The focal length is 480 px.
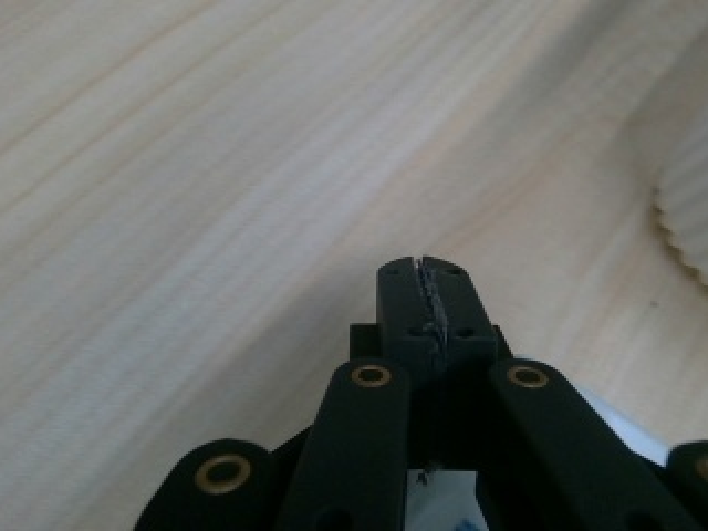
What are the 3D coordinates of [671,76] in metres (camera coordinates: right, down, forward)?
(0.106, -0.063, 0.155)

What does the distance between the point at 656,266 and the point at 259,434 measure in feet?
0.388

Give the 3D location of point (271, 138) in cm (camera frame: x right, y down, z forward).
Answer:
(-2.3, -3.6, 13.7)

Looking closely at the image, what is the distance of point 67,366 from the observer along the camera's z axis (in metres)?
0.116

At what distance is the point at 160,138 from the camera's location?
134 millimetres

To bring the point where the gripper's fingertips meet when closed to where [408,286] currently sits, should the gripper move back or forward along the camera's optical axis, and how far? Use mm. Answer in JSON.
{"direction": "back", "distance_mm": 22}

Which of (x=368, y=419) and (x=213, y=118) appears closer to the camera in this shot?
(x=368, y=419)

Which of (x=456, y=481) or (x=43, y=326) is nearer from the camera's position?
(x=456, y=481)

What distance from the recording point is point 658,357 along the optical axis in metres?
0.127

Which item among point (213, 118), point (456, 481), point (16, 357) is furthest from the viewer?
point (213, 118)

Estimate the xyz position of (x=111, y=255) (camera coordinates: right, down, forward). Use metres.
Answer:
(-0.061, -0.003, 0.124)

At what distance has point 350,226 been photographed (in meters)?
0.131

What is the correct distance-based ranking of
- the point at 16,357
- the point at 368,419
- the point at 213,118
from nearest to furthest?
the point at 368,419
the point at 16,357
the point at 213,118

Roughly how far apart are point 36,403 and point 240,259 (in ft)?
0.185

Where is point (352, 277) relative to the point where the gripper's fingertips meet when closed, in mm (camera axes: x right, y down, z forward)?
(-15, -4, 14)

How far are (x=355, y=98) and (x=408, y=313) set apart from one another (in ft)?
0.273

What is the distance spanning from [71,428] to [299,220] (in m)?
0.073

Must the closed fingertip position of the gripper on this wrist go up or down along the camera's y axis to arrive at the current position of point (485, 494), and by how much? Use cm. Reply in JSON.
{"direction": "down", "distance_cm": 2.9}

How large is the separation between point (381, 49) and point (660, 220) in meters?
0.098

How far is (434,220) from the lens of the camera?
133 millimetres

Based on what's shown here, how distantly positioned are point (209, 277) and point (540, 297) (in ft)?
0.290

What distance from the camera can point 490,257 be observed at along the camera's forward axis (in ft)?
0.431

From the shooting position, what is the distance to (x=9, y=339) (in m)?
0.117

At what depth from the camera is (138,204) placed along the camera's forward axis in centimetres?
12.9

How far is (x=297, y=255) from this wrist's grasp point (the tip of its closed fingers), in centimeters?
3.5

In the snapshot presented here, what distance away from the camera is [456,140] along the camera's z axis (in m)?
0.141

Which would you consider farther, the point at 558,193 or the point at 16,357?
the point at 558,193
